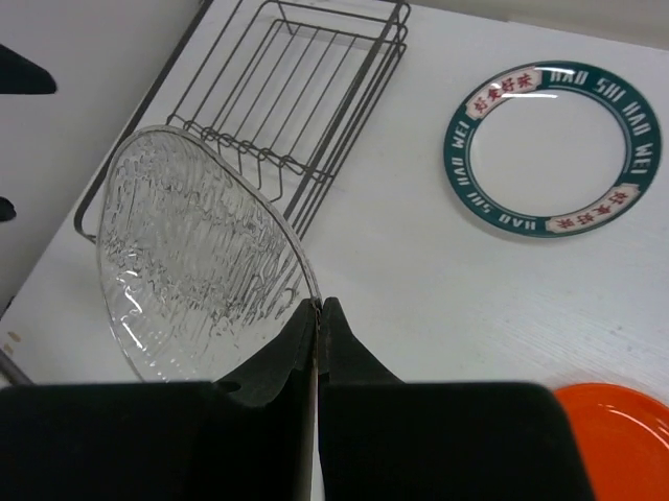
Q: Which is nearer to us in this shot, pixel (355, 153) or pixel (457, 411)? Use a full sentence.
A: Comparing pixel (355, 153) with pixel (457, 411), the nearer to the camera is pixel (457, 411).
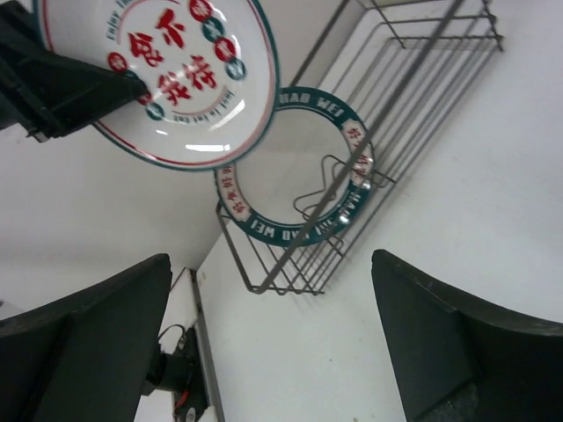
Q: Which is nearer to us in this shot, pixel (48, 374) or pixel (8, 180)? Use a full sentence.
A: Comparing pixel (48, 374) with pixel (8, 180), the nearer to the camera is pixel (48, 374).
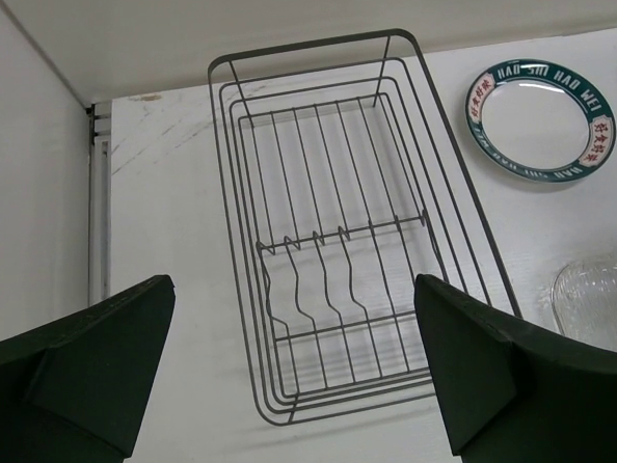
Q: Which is nearer to us in this shot, pixel (357, 404) or pixel (143, 369)? Use a full sentence.
A: Comparing pixel (357, 404) with pixel (143, 369), the nearer to the camera is pixel (143, 369).
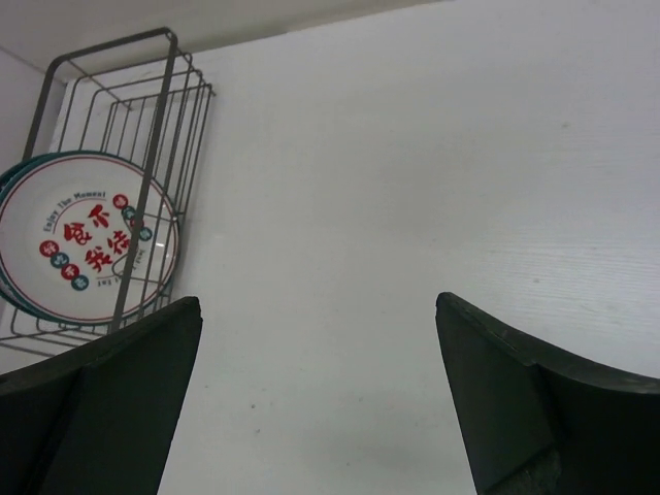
Q: Which is nearer to us in this shot, pixel (512, 468) or pixel (299, 329)? Use a full sentence.
A: Comparing pixel (512, 468) with pixel (299, 329), the nearer to the camera is pixel (512, 468).
